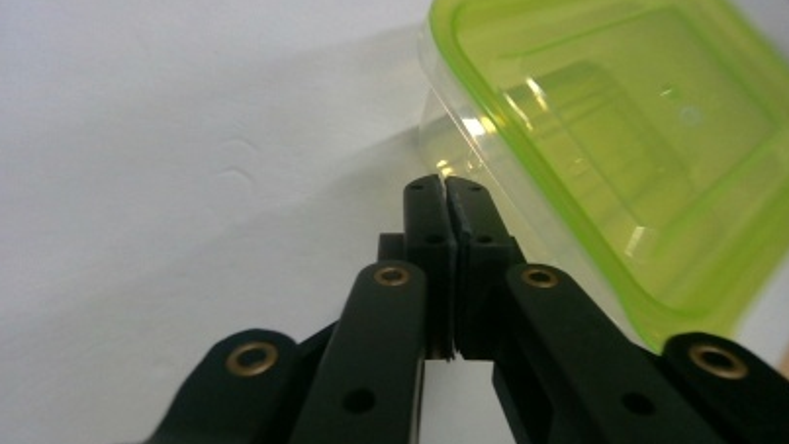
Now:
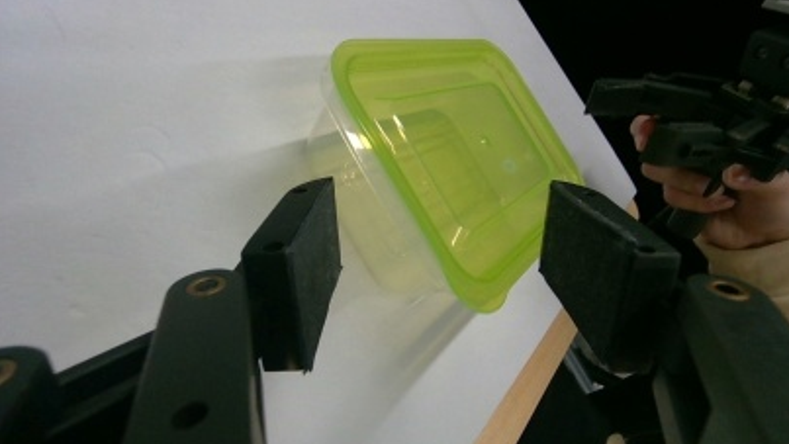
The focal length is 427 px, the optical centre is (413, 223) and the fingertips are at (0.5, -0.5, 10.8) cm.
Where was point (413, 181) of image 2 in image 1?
[558, 162]
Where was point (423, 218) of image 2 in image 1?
[574, 212]
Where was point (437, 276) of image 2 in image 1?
[604, 301]
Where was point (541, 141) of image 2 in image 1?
[759, 77]
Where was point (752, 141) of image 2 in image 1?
out of view
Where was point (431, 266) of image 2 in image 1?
[592, 286]
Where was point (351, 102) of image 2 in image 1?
[462, 69]
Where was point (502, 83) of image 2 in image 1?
[686, 3]
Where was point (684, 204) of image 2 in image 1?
out of view
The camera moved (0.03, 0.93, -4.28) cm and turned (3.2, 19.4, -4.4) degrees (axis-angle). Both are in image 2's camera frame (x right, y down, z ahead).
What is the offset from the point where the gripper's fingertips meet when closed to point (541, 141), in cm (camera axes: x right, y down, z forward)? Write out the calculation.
In image 1: (759, 77)
Lens distortion: small, but there's too little parallax to triangulate reliably
Depth by eye ≈ 24.5 cm
Right of the camera = (x - centre x) × depth / focal length = (541 - 413) × 24.5 / 427 = 7.3 cm
Down from the camera = (y - centre y) × depth / focal length = (141 - 223) × 24.5 / 427 = -4.7 cm
From the fingertips = (right, down, depth) - fingertips = (7.3, -4.7, 24.5) - (0.5, -0.5, 10.8) = (6.8, -4.2, 13.7) cm
Between the fingers? no
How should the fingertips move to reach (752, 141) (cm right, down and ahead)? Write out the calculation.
In image 1: out of view, so can't triangulate
Depth by eye ≈ 25.0 cm
Right of the camera ≈ 20.1 cm
Down from the camera ≈ -4.9 cm
From the fingertips = (right, down, depth) - fingertips = (20.1, -4.9, 25.0) - (0.5, -0.5, 10.8) = (19.6, -4.4, 14.2) cm
Between the fingers? no
